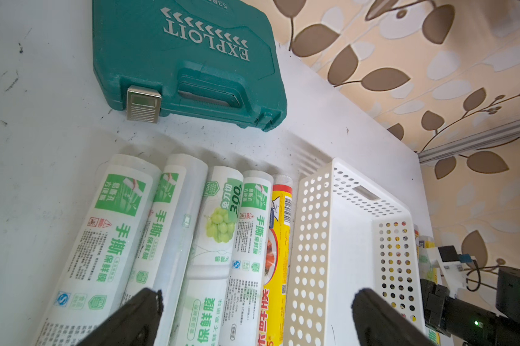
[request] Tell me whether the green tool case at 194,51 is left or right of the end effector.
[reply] left
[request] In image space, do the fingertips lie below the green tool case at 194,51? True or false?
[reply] true
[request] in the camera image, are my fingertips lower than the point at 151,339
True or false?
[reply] false
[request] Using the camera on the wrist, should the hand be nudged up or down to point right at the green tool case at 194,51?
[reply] up
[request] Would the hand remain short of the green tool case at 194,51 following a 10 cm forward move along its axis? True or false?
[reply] true
